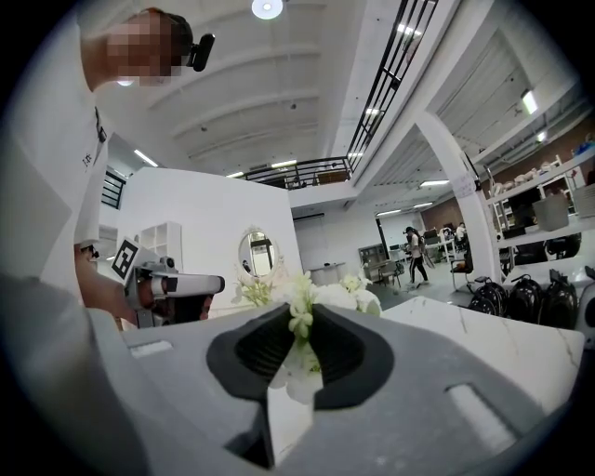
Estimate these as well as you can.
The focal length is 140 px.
The distance from the camera to the spot at pixel (x=301, y=204) comes out to 3.40 metres.
The spot at pixel (x=389, y=230) is more remote from the camera than the spot at pixel (x=415, y=311) by 5.51 metres.
The camera is separated from the spot at pixel (x=363, y=228) by 4.65 metres.
The spot at pixel (x=254, y=241) appears at a camera distance of 1.81 metres.
